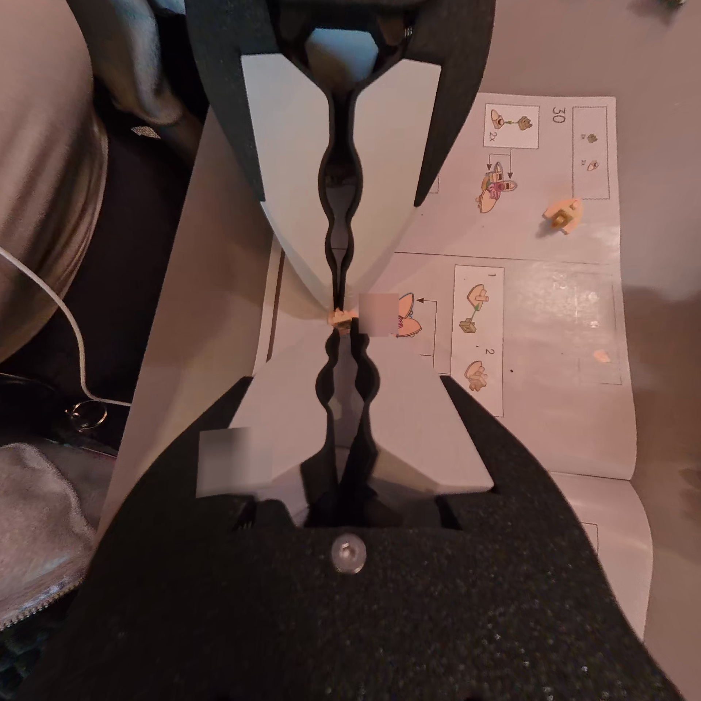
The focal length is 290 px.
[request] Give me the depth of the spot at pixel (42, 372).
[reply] Looks like 21.4cm.
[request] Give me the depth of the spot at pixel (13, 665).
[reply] Looks like 16.7cm.
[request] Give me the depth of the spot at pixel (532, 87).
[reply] Looks like 16.6cm.
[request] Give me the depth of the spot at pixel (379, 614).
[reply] Looks like 4.3cm.
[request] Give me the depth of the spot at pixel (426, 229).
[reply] Looks like 15.6cm.
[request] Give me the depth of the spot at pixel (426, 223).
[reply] Looks like 15.7cm.
